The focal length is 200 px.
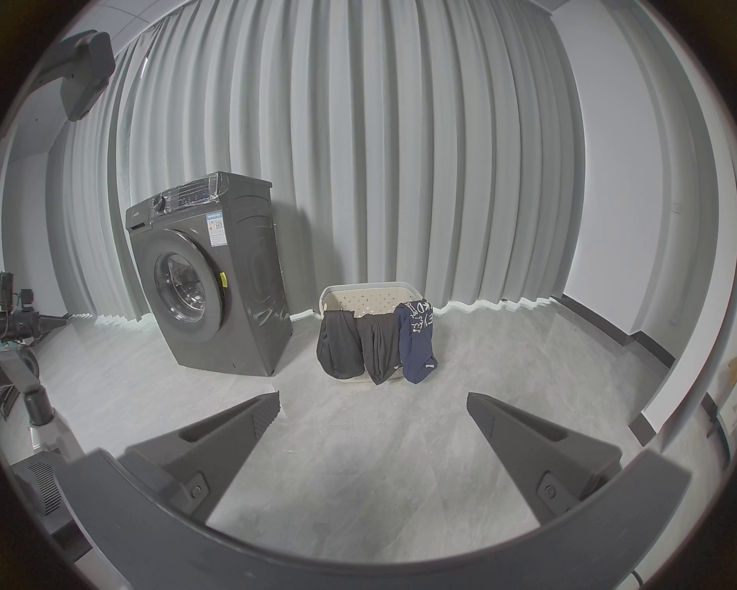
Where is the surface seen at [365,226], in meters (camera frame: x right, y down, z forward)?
(-0.019, -0.404, 1.141)

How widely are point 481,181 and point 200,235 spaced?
4.677 feet

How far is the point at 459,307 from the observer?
1.378m

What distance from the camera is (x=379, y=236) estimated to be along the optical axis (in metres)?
1.131

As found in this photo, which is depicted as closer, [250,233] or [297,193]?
[250,233]

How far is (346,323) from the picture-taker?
2.092 ft

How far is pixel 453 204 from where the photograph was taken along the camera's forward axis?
41.40 inches

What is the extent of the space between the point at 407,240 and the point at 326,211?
1.670ft

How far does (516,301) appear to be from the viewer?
53.35 inches

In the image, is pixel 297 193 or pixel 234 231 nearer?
pixel 234 231

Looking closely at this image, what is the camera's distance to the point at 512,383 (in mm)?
728

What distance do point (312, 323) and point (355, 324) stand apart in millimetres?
689

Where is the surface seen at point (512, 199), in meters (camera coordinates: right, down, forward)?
(0.929, -0.618, 1.046)

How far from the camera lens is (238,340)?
28.10 inches

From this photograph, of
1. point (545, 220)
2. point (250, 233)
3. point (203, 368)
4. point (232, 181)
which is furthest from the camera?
point (545, 220)

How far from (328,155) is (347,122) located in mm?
213

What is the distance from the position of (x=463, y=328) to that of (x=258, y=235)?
1201mm

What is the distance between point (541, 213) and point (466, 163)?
2.255 ft

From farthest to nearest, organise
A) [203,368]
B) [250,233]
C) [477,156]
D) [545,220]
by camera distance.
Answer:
[545,220] → [477,156] → [203,368] → [250,233]

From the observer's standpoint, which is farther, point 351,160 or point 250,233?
point 351,160

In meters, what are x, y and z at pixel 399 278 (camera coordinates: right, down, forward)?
(0.197, -0.108, 1.297)

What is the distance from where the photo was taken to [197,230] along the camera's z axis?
1.736 ft

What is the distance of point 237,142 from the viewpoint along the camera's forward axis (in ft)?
2.737
